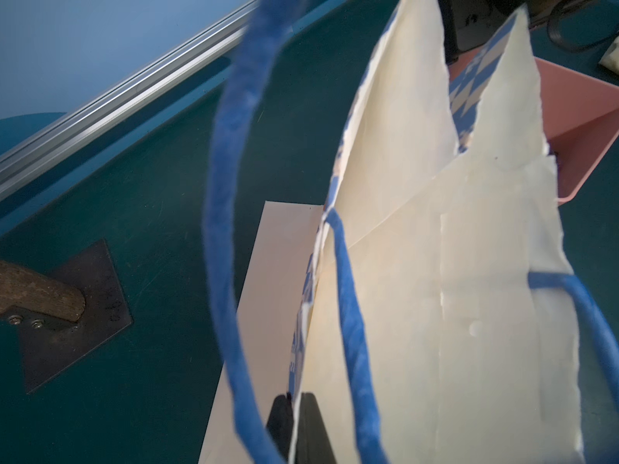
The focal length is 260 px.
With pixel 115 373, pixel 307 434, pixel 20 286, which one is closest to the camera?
pixel 307 434

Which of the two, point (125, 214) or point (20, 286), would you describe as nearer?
point (20, 286)

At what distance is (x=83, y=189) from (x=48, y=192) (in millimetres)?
48

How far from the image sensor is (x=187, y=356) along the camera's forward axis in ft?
0.931

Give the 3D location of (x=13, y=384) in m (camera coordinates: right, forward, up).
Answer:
(-0.356, 0.286, -0.170)

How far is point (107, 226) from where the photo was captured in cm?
36.5

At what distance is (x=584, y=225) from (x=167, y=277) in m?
0.499

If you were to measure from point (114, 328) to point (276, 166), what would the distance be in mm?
286

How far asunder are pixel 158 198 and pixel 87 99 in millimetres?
176

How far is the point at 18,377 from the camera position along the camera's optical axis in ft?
0.947

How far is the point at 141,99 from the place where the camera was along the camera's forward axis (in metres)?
0.390

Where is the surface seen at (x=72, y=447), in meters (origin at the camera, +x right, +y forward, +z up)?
(-0.255, 0.255, -0.217)

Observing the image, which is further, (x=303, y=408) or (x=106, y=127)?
(x=106, y=127)

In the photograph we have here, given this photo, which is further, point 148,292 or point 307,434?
point 148,292

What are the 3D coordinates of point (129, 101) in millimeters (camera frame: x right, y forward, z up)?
(-271, 387, 181)

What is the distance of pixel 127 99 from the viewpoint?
384 mm

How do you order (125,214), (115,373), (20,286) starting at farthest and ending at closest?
(125,214), (115,373), (20,286)

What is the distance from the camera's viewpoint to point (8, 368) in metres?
0.294

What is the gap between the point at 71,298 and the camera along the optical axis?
11.75 inches

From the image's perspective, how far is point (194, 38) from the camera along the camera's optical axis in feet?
1.370

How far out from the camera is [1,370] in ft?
0.964

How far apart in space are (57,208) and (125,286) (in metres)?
0.195

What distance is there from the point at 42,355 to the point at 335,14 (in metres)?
0.675
